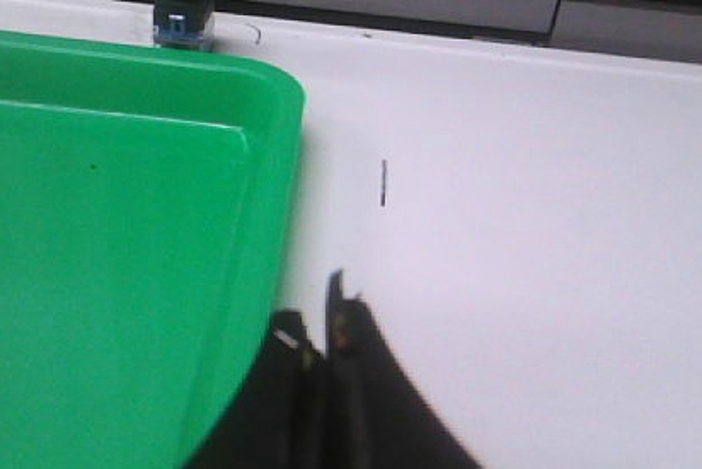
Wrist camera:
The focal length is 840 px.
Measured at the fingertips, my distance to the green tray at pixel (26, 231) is 0.261 m.
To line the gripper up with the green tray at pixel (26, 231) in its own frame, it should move 0.121 m to the left and 0.086 m down.
